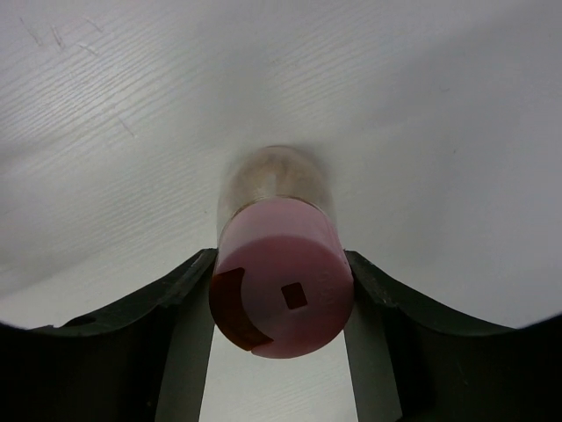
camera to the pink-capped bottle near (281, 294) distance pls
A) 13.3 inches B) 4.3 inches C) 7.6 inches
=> B
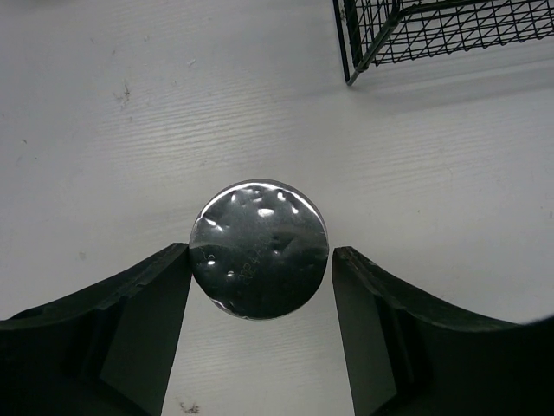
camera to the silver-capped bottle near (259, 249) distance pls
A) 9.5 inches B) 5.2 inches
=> B
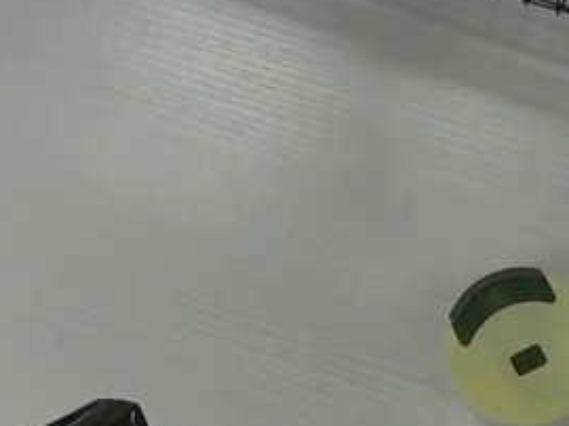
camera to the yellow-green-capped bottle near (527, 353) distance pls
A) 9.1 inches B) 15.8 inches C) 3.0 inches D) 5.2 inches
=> A
